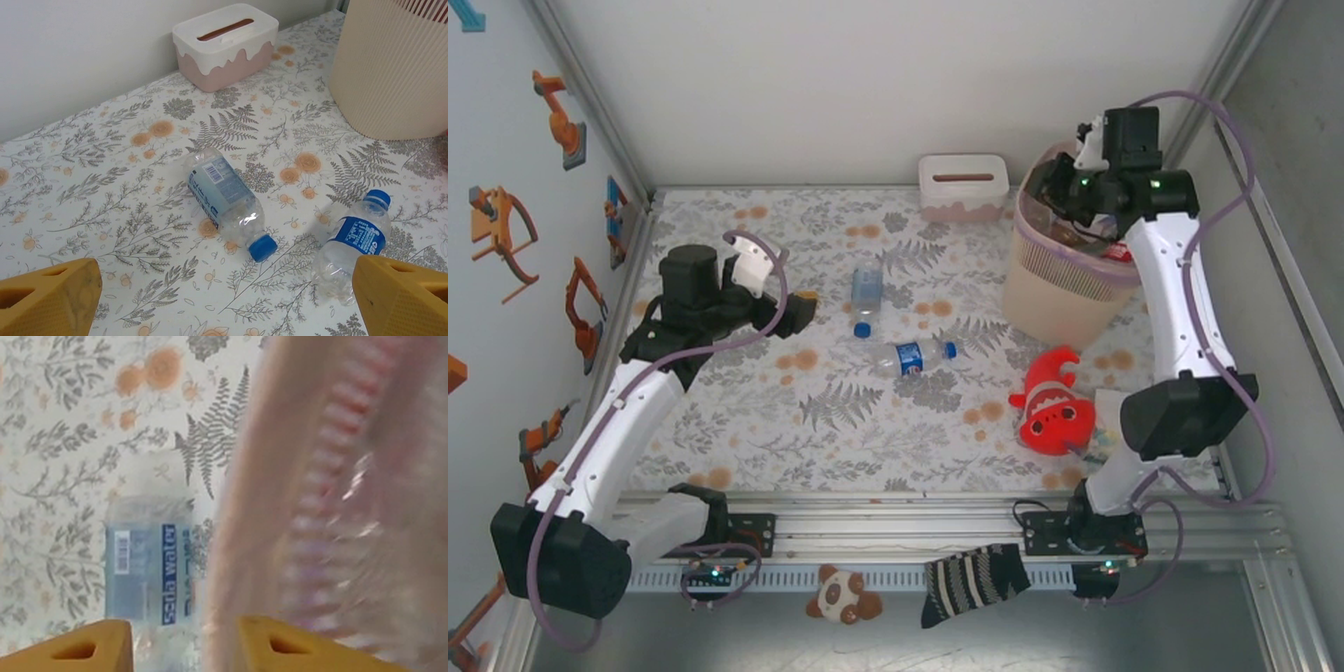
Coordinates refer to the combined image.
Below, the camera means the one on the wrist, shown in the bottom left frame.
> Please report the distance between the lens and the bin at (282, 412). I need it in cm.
Its depth is about 12.9 cm.
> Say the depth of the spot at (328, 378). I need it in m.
0.134 m.
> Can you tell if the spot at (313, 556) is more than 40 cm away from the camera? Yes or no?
no
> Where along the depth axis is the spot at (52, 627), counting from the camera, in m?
The spot at (52, 627) sits about 0.592 m away.
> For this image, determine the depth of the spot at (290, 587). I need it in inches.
5.7 in, roughly.
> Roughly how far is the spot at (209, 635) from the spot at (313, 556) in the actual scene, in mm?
They're about 33 mm apart.
